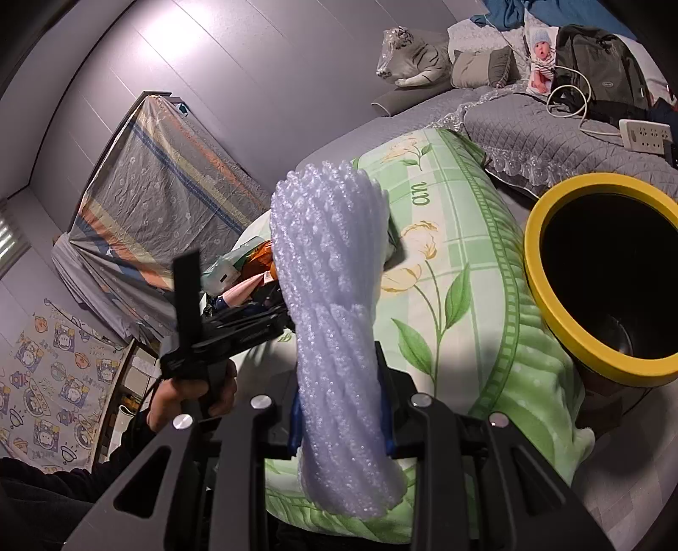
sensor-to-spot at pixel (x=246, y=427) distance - 6 centimetres.
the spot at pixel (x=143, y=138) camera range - 108 centimetres.
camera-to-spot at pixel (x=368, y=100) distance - 160 centimetres.
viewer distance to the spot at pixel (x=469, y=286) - 20 centimetres.
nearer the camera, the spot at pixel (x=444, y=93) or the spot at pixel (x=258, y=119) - The spot at pixel (x=444, y=93).
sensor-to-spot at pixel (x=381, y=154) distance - 54 centimetres.
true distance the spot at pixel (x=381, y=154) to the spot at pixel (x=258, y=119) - 162 centimetres.
